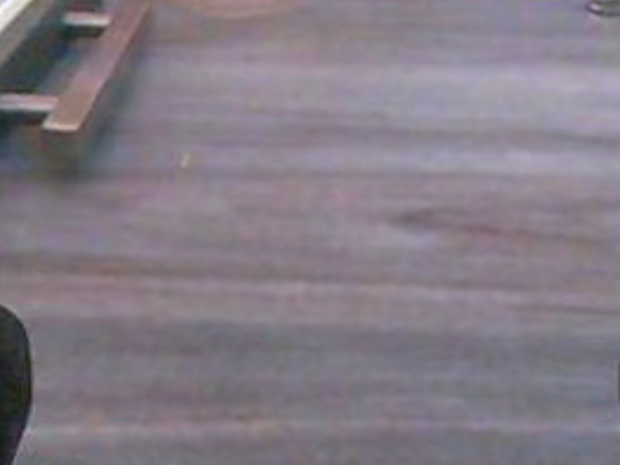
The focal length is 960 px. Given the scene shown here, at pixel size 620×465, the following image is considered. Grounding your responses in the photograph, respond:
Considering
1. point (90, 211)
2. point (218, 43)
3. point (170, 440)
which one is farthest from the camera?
point (218, 43)

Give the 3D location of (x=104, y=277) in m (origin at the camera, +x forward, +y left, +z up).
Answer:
(0.225, 0.048, -0.011)

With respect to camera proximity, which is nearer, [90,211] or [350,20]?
[90,211]

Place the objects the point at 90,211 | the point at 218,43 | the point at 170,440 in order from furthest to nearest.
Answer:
the point at 218,43
the point at 90,211
the point at 170,440

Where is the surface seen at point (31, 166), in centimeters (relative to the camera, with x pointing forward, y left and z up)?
(27.1, 7.9, 1.9)

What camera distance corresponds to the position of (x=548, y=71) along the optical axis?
0.386 meters

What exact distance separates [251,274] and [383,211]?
2.03 inches

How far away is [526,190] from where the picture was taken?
0.287m

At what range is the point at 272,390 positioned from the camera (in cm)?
19.4

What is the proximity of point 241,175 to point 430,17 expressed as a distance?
18.8cm

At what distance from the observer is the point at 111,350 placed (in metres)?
0.200

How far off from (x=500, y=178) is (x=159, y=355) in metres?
0.135

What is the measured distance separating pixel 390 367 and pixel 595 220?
0.099 meters

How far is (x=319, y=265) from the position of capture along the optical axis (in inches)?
9.41

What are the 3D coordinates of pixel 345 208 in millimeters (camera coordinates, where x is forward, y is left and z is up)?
(266, -10, 6)

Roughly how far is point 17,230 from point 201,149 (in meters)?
0.070

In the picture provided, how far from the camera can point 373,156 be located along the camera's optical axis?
0.976ft

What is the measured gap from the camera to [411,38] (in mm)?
406

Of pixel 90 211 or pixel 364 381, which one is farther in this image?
pixel 90 211

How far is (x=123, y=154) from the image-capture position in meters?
0.283

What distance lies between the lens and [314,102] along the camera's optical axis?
33.3 centimetres

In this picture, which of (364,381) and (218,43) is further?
(218,43)
